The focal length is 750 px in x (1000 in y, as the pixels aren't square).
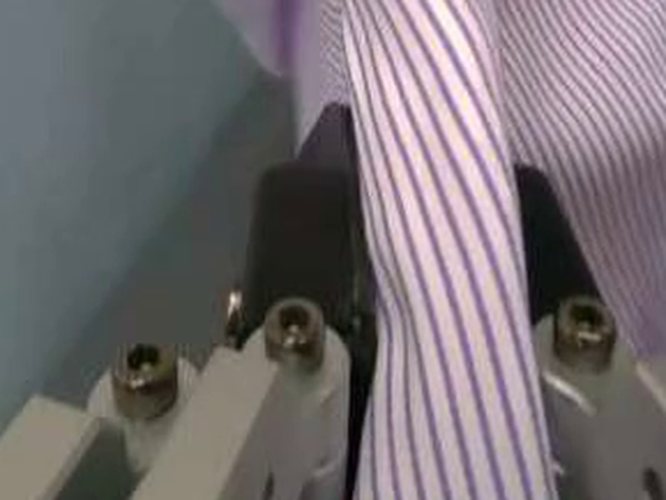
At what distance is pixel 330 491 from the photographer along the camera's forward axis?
9.7cm

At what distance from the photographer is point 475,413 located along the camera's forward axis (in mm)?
97

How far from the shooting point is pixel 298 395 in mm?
92

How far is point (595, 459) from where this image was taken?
3.70 inches

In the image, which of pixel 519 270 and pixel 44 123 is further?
pixel 44 123

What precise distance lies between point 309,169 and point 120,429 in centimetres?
4.4

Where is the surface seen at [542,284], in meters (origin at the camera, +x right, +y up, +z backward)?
(0.030, -0.003, -0.108)

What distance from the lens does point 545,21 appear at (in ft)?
0.53

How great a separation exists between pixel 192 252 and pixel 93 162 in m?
0.10

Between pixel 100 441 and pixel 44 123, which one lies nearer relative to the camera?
pixel 100 441

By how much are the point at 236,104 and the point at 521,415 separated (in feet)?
2.20

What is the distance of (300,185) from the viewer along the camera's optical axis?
11.4cm

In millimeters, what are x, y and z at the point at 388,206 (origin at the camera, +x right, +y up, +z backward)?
(8, 5, -108)

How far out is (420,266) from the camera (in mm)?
104

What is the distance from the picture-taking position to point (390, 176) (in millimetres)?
110

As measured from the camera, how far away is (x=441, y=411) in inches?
3.84

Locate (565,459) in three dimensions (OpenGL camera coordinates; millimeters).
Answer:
(30, -20, -100)
